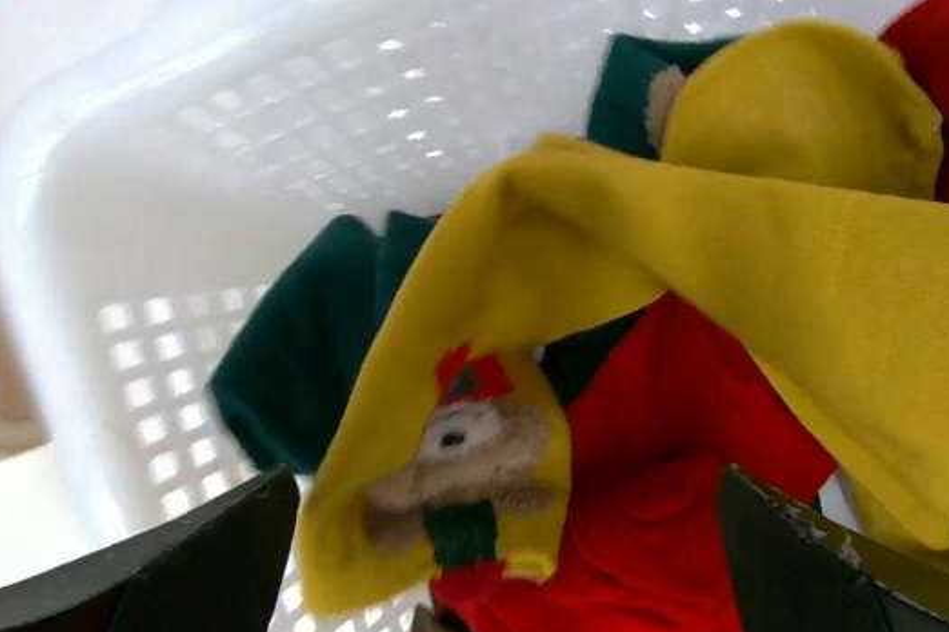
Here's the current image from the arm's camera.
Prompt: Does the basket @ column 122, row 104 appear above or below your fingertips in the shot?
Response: above

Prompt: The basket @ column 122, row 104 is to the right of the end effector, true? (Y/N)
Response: N

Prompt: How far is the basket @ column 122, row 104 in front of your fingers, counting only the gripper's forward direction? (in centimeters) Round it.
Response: 8

